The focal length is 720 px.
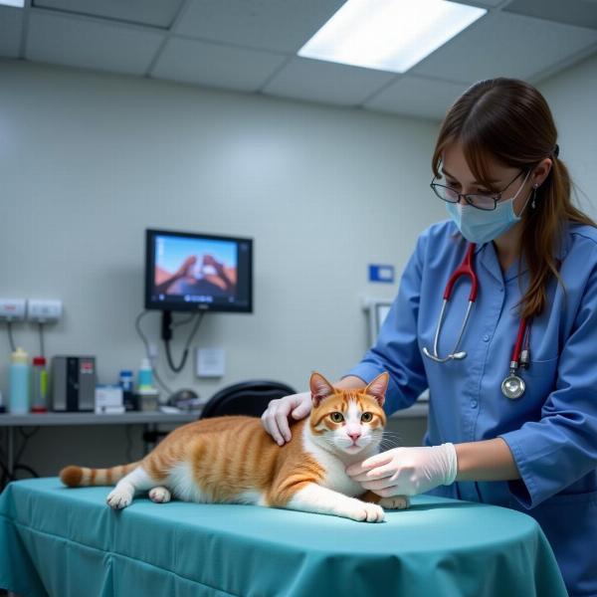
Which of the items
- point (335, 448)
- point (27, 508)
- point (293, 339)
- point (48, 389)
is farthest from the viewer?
point (293, 339)

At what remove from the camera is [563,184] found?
4.49 ft

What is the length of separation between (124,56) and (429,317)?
2694 mm

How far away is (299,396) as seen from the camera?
143 centimetres

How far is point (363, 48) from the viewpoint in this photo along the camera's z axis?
3562mm

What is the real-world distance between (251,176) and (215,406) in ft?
5.93

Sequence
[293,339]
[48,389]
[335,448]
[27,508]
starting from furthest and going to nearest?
[293,339], [48,389], [27,508], [335,448]

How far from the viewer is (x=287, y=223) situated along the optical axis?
4.14 metres

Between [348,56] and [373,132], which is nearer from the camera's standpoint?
[348,56]

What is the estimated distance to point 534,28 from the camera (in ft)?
10.9

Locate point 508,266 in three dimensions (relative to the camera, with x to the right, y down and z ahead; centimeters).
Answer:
(42, -6, 142)

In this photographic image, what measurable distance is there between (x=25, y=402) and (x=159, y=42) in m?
1.81

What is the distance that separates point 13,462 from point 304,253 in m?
1.90

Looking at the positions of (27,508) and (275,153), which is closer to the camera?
(27,508)

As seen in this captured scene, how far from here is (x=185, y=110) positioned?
156 inches

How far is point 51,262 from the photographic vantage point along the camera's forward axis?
361 cm

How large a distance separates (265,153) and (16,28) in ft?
4.74

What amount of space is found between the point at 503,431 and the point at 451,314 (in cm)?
26

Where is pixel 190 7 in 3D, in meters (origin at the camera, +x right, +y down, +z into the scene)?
(-0.46, -1.24, 3.05)

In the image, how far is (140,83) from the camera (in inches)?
153

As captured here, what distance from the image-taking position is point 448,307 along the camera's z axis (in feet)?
4.78

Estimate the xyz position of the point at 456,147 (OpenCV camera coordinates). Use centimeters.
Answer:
(29, -27, 131)

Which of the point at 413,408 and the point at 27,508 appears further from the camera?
the point at 413,408
